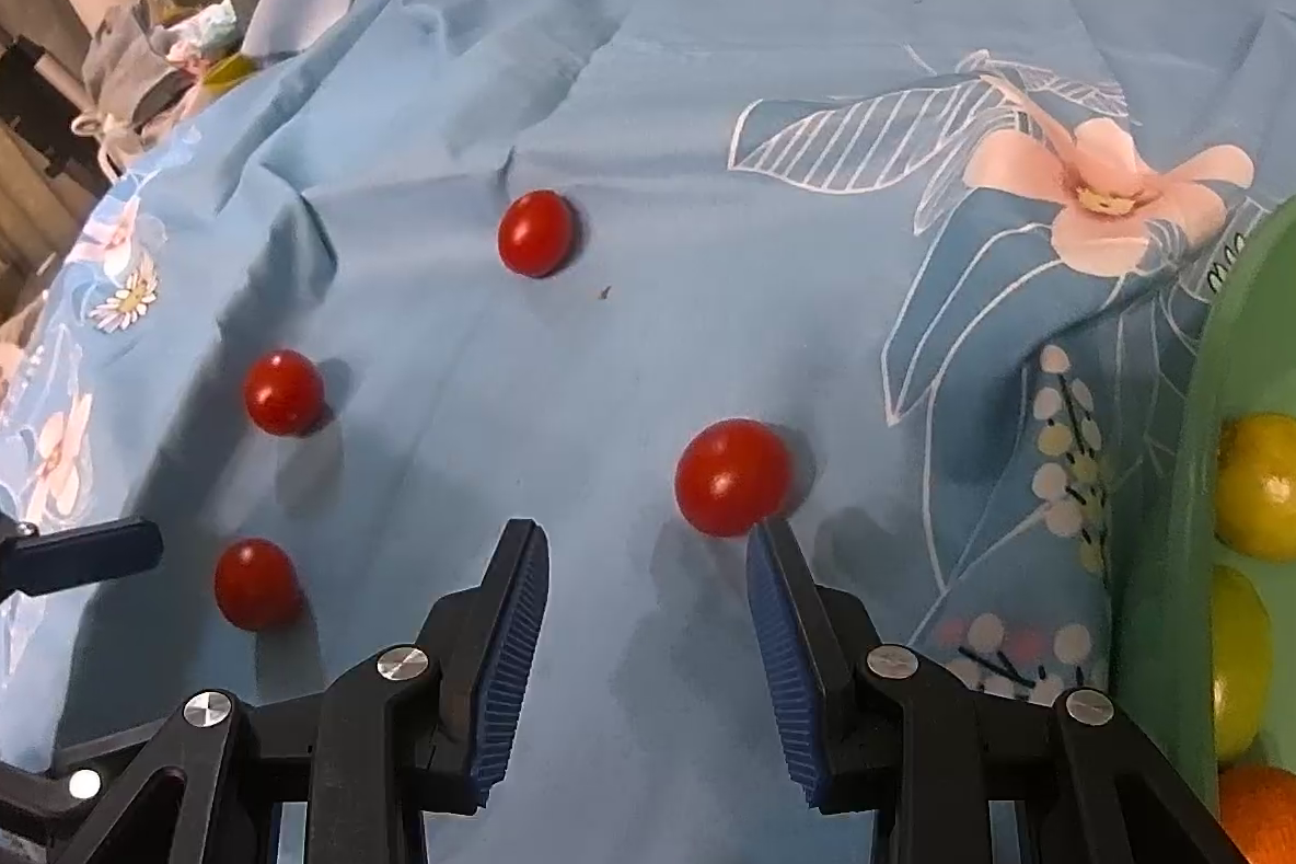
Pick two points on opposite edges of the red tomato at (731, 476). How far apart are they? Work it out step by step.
Physical size: about 2.9 cm
Opposite edges: (679, 508), (784, 444)
Apparent size = sqrt((784 - 679)^2 + (508 - 444)^2) = 123 px
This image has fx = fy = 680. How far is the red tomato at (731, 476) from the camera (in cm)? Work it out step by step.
Depth = focal length * physical size / apparent size = 680 * 2.9 / 123 = 16.0 cm
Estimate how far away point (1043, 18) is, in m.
0.25
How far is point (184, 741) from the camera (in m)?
0.06
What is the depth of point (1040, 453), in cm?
12.2
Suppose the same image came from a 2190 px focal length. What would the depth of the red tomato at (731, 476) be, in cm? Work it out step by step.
Depth = focal length * physical size / apparent size = 2190 * 2.9 / 123 = 51.6 cm
